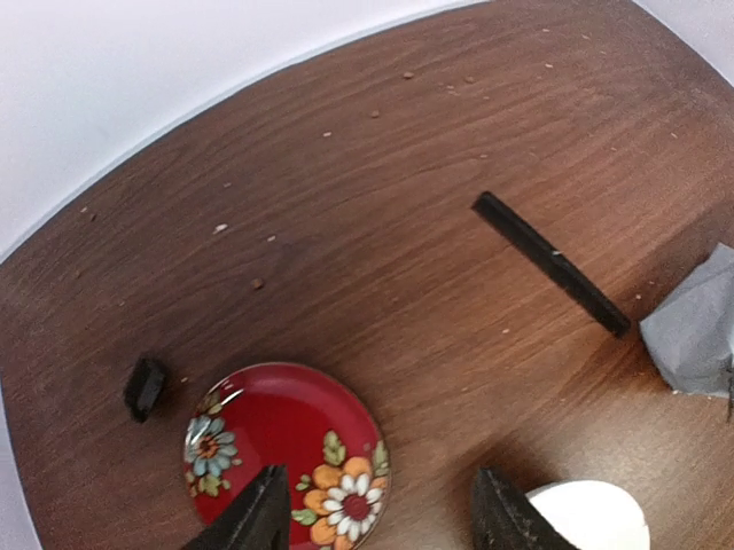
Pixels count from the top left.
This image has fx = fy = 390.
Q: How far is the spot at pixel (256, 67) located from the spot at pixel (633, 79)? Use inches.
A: 19.0 inches
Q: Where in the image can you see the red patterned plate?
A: (288, 384)
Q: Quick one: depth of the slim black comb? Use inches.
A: 11.8 inches
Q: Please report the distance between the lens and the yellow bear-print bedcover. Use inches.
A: I can't spot any yellow bear-print bedcover.
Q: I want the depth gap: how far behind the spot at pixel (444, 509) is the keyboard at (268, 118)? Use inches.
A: The camera can't see the keyboard from here.
